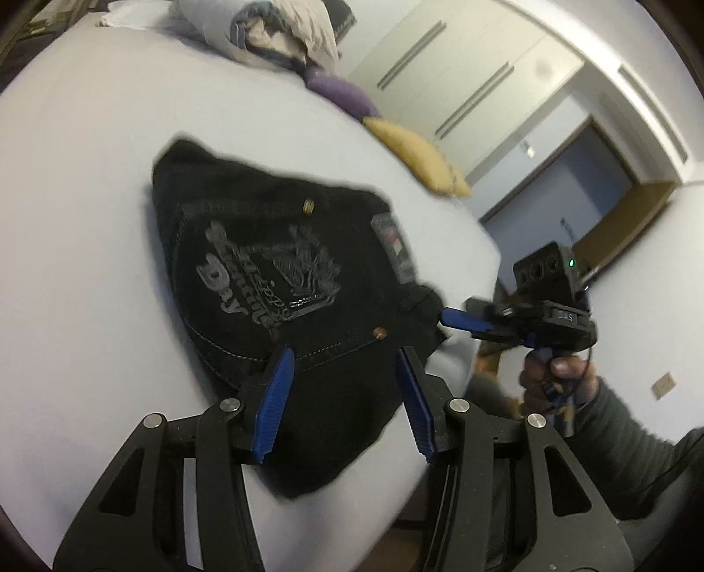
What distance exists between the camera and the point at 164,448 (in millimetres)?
58

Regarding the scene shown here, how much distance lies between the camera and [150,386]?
11.1 centimetres

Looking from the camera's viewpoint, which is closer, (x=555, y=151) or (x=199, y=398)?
(x=199, y=398)

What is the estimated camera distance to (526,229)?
2.407 meters

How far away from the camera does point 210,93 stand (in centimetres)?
39.2

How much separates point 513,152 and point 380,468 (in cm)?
301.2

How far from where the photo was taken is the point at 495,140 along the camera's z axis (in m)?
2.240

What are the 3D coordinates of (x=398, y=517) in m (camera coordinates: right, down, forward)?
(0.037, 0.170, 0.144)

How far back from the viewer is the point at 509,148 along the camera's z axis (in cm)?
216.7

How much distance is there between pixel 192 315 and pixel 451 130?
10.267 feet

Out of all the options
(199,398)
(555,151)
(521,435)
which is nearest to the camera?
(521,435)

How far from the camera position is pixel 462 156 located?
2.510 meters

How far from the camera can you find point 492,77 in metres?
1.921

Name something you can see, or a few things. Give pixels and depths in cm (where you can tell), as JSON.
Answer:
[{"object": "white wardrobe", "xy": [462, 66], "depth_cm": 203.2}, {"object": "bed", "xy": [88, 198]}]

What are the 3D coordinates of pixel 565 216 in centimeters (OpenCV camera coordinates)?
(227.6, -73.1, 209.3)

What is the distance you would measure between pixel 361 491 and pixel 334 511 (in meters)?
0.026

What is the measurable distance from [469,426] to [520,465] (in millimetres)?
23

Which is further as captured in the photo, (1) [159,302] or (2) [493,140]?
(2) [493,140]
